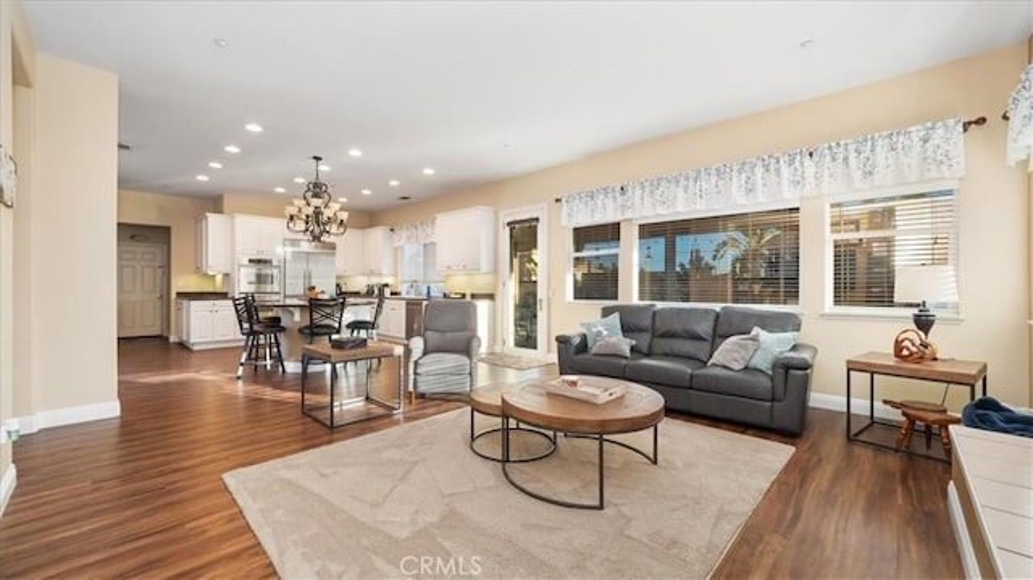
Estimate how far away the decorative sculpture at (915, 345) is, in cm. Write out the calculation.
Opposite edges: (892, 350), (937, 350)
Real size ≈ 32.1 cm
Apparent size = 937 - 892 = 45 px
Focal length ≈ 450 px
Depth = focal length · real size / apparent size = 450 · 32.1 / 45 = 321.0 cm
